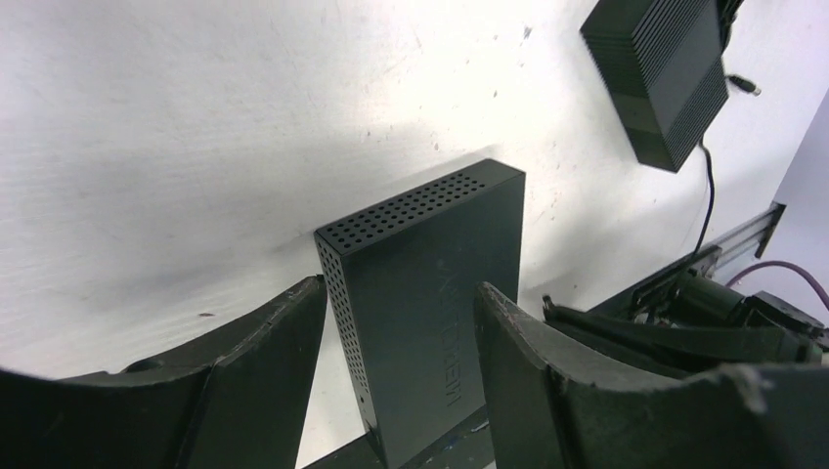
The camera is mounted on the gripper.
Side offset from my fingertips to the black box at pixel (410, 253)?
Around 0.004 m right.
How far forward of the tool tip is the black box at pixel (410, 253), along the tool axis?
Close to 0.026 m.
